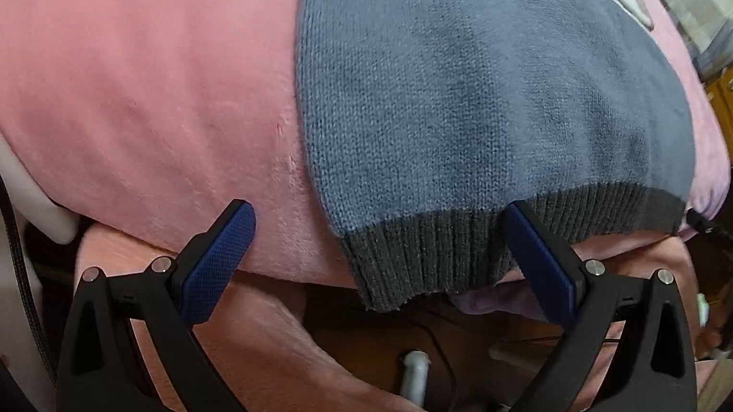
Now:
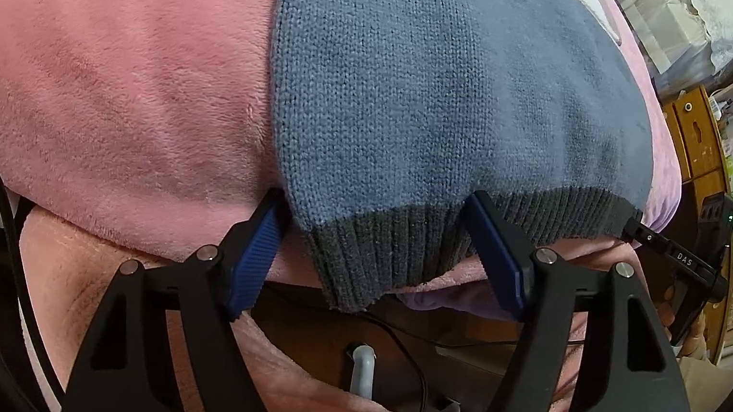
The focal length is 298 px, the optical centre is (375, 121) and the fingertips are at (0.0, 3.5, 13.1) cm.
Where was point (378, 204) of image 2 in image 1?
[404, 210]
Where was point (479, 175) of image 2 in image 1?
[500, 178]
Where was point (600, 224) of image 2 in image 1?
[634, 218]
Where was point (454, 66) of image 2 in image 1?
[464, 76]
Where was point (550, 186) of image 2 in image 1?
[575, 184]
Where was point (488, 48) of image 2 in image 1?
[497, 55]
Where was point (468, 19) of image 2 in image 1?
[475, 29]
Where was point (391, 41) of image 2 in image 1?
[403, 62]
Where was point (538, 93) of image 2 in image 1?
[553, 92]
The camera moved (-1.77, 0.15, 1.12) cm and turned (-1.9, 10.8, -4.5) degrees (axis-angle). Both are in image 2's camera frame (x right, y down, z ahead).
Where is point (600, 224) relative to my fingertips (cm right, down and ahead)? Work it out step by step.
In image 1: (634, 218)
Lens distortion: too large to triangulate
Depth by eye ~ 17.7 cm
Right of the camera ~ 18.1 cm
Down from the camera ~ 8.3 cm
From the fingertips = (right, down, depth) - fingertips = (18.1, 8.3, 17.7) - (0.0, 3.5, 13.1) = (18.1, 4.8, 4.6) cm
Between the fingers? no
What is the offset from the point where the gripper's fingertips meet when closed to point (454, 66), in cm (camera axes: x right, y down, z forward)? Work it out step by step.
In image 1: (464, 76)
Lens distortion: small
Corrected for the turn = (464, 76) rotated by (1.9, -10.8, 4.5) degrees = (409, 72)
Parallax in x = 409 - 454 = -45 px
Pixels from centre = 409 - 375 = 34 px
Depth = (focal length * move right - pixels from centre * move ahead) / parallax = (298 * (-1.77) - 34 * 1.12) / (-45) = (-527.46 - 38.08) / (-45) = -565.54 / (-45) = 12.6 cm
Right of the camera ~ 3.5 cm
Down from the camera ~ -2.4 cm
From the fingertips = (right, down, depth) - fingertips = (3.5, -2.4, 12.6) - (0.0, 3.5, 13.1) = (3.5, -5.9, -0.5) cm
Between the fingers? no
